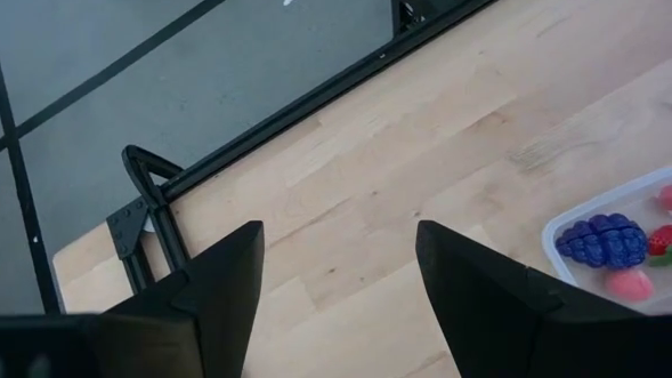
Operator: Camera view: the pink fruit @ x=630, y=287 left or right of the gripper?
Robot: Right
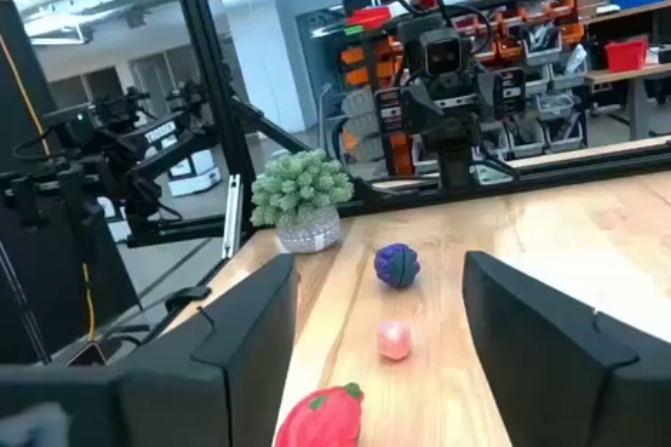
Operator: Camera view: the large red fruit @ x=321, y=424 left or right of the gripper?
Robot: Left
